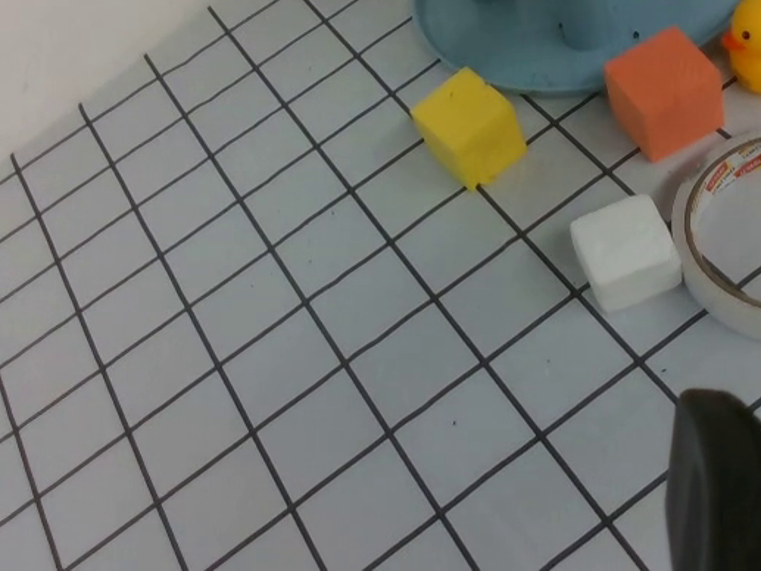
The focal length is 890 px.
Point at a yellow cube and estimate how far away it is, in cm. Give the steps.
Pixel: (468, 125)
Edges: (439, 87), (504, 169)
Apparent span = √((504 − 439)² + (169 − 87)²) = 105 px
Actual span ≈ 4.8 cm
Depth = focal length × actual span / apparent span = 890 × 4.8 / 105 = 40.7 cm
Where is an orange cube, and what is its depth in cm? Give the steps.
Pixel: (666, 86)
Edges: (639, 44), (694, 142)
Apparent span = √((694 − 639)² + (142 − 44)²) = 112 px
Actual span ≈ 4.9 cm
Depth = focal length × actual span / apparent span = 890 × 4.9 / 112 = 38.9 cm
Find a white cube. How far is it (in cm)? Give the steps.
Pixel: (626, 250)
Edges: (607, 206), (646, 298)
Apparent span = √((646 − 607)² + (298 − 206)²) = 100 px
Actual span ≈ 3.9 cm
Depth = focal length × actual span / apparent span = 890 × 3.9 / 100 = 34.7 cm
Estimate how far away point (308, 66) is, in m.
0.50
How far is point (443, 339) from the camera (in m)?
0.38
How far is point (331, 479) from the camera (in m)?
0.36
